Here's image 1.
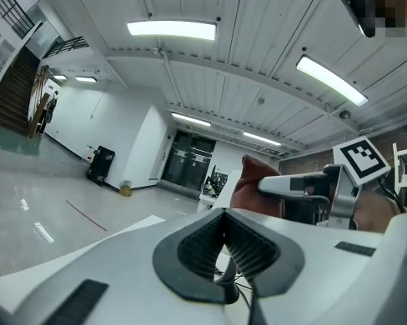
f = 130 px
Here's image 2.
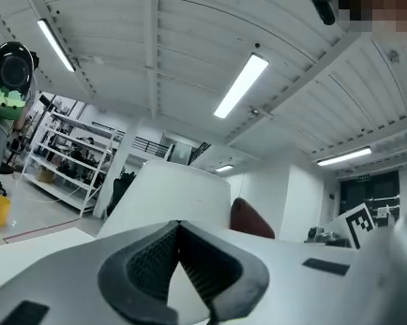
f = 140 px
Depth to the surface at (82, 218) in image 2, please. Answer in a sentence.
The distance between the lens and the surface at (82, 218) in image 2 is 1.98 meters.
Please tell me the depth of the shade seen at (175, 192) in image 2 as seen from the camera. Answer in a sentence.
By my estimate, the shade seen at (175, 192) in image 2 is 0.16 meters from the camera.
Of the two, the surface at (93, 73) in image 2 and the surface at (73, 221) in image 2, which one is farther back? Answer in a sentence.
Ranking the surface at (93, 73) in image 2 and the surface at (73, 221) in image 2 by depth, the farther comes out as the surface at (93, 73) in image 2.
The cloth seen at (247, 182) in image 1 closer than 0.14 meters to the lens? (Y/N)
N
